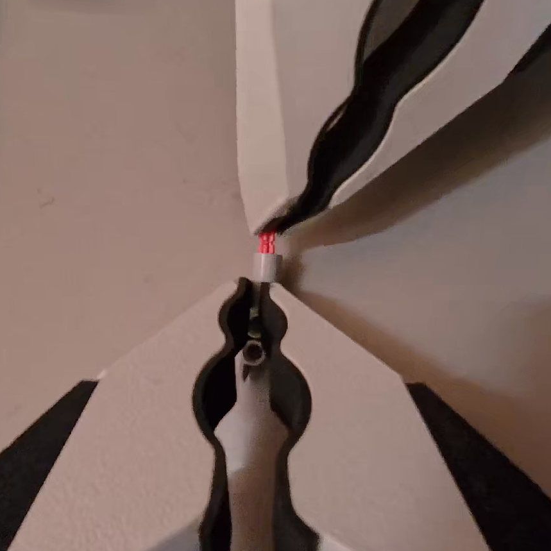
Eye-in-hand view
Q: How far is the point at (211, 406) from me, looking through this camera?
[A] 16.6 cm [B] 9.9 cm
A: B
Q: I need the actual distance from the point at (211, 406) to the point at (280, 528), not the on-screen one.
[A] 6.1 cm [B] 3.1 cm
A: B
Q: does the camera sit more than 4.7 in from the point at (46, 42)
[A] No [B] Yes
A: B
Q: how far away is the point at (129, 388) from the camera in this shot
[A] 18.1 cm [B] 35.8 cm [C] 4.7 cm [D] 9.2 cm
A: D
